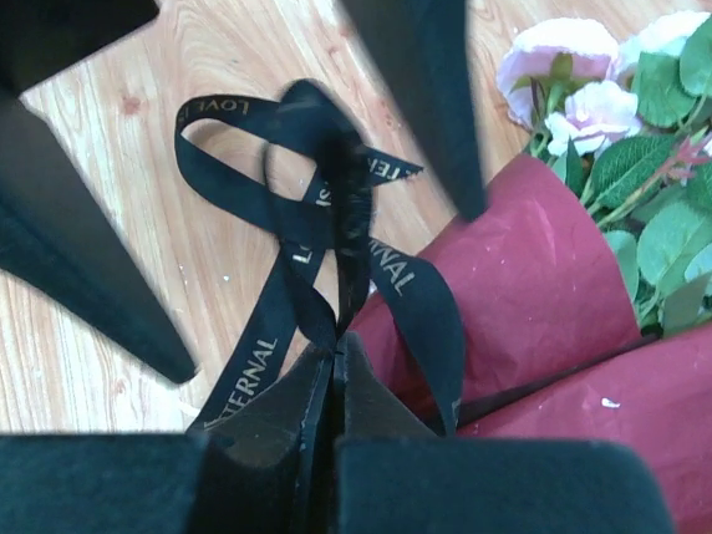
Input: Does the spot at pixel column 339, row 37 lie farther from the camera than the black ribbon at column 398, row 269? (Y/N)
Output: Y
Input: camera to the spot at pixel column 201, row 361 distance pls
Roughly is fine.
Output: I'd say 11 inches.
Input: From this vantage point, how far off is the spot at pixel column 186, row 156? Roughly is fine.
Output: About 13 inches.
Input: What depth does the camera see the spot at pixel column 34, row 106 at? Roughly is fine.
Output: It's roughly 13 inches from the lens.
Input: What distance is the spot at pixel column 21, row 336 from the camera at? Roughly is fine.
Output: The depth is 11 inches.
Input: What's the depth to the spot at pixel column 96, row 5? Roughly is fine.
Output: About 4 inches from the camera.
Input: How far is the spot at pixel column 701, row 403 from where the picture was taken? Roughly is fine.
Output: I'd say 8 inches.
Input: Please give distance of the spot at pixel column 201, row 361 from the black ribbon at column 398, row 269. Roughly is fine.
Output: Approximately 5 inches.
